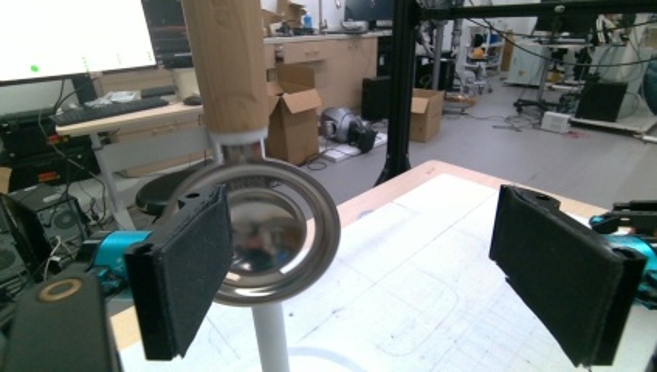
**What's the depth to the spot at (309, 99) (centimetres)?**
~228.6 centimetres

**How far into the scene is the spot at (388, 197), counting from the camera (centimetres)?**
~71.8 centimetres

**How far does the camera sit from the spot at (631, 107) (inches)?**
~121.3 inches

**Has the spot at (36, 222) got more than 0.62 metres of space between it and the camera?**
yes

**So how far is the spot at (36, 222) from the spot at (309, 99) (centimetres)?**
~158.5 centimetres

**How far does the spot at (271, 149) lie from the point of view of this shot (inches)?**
~98.4 inches

